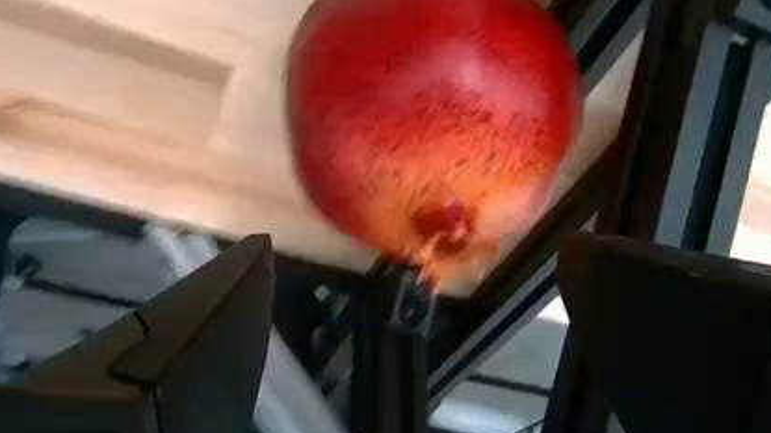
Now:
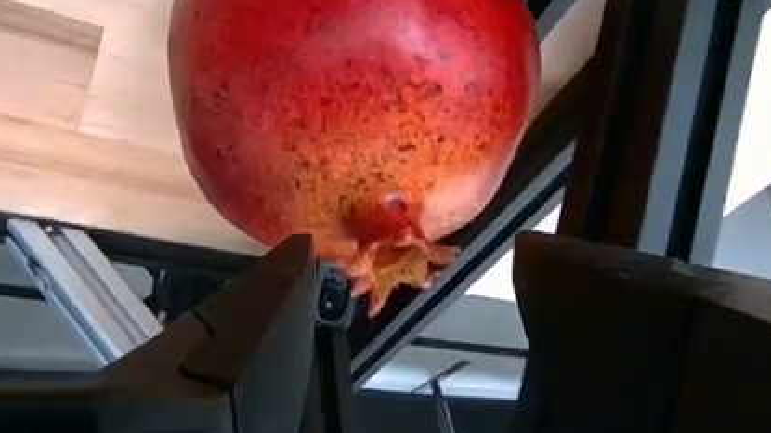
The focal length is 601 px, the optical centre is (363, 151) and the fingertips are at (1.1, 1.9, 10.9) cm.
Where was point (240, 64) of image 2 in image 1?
[338, 92]
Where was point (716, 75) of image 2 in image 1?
[729, 108]
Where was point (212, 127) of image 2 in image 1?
[314, 141]
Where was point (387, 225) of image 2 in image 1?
[447, 224]
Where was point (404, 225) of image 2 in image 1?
[460, 224]
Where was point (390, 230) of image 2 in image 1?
[449, 228]
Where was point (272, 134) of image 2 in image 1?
[359, 148]
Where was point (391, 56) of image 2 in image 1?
[451, 90]
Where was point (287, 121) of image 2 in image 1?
[370, 139]
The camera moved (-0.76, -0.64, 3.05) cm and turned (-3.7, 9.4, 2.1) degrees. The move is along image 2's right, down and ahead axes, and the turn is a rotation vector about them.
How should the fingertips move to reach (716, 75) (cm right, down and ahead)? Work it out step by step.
Same point in image 1: (729, 108)
Lens distortion: small
With the camera's turn undone = (729, 108) rotated by (3.7, -9.4, -2.1) degrees = (605, 63)
Disparity in x = 605 - 716 = -111 px
Pixels from centre = 605 - 363 = 242 px
Depth = (focal length · move right - pixels from centre · move ahead) / disparity = (601 · (-0.76) - 242 · 3.05) / (-111) = (-456.76 - 738.1) / (-111) = -1194.86 / (-111) = 10.8 cm
Right of the camera = (x - centre x) · depth / focal length = (716 - 363) · 10.8 / 601 = 6.3 cm
Down from the camera = (y - centre y) · depth / focal length = (75 - 151) · 10.8 / 601 = -1.4 cm
Offset = (right, down, depth) - fingertips = (6.3, -1.4, 10.8) - (1.1, 1.9, 10.9) = (5.2, -3.3, -0.1) cm
Between the fingers? no
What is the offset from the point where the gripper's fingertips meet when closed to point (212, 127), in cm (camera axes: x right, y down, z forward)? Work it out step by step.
Same point in image 1: (314, 141)
Lens distortion: small
With the camera's turn undone = (314, 141) rotated by (3.7, -9.4, -2.1) degrees = (211, 105)
Disparity in y = 105 - 127 = -22 px
Pixels from centre = 105 - 151 = -46 px
Depth = (focal length · move down - pixels from centre · move ahead) / disparity = (601 · (-0.64) - (-46) · 3.05) / (-22) = (-384.64 - (-140.3)) / (-22) = -244.34 / (-22) = 11.1 cm
Right of the camera = (x - centre x) · depth / focal length = (212 - 363) · 11.1 / 601 = -2.8 cm
Down from the camera = (y - centre y) · depth / focal length = (127 - 151) · 11.1 / 601 = -0.4 cm
Offset = (right, down, depth) - fingertips = (-2.8, -0.4, 11.1) - (1.1, 1.9, 10.9) = (-3.9, -2.3, 0.2) cm
Between the fingers? no
